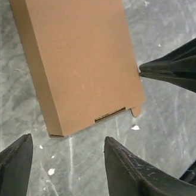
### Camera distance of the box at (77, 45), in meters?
Roughly 0.242 m

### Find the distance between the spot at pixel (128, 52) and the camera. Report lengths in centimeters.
Roughly 29.4 cm

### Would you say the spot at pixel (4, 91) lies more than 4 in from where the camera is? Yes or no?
Yes

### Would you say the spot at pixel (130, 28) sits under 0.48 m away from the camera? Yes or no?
Yes

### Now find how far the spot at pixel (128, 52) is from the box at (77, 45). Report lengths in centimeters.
Roughly 7.8 cm

